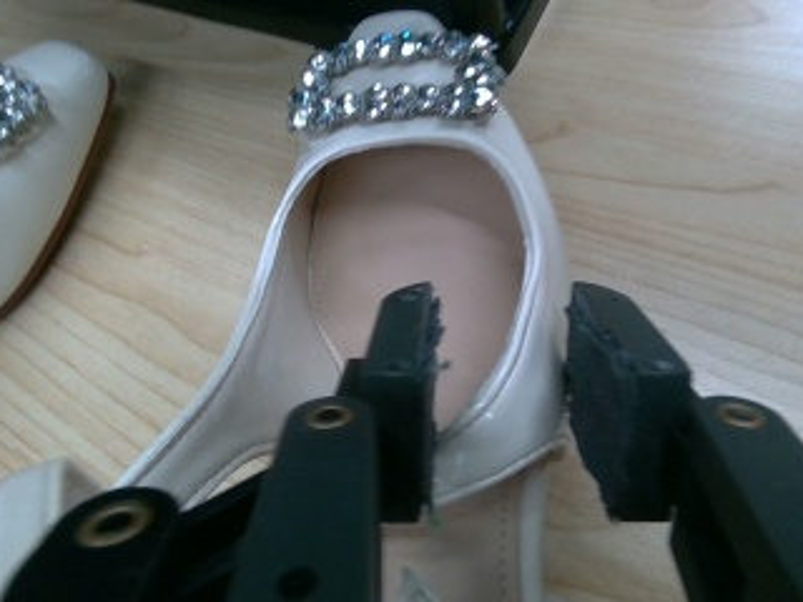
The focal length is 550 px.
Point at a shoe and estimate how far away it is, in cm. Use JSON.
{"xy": [18, 106], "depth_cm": 17.2}
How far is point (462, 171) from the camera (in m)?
0.149
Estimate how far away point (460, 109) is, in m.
0.125
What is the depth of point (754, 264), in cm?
15.3
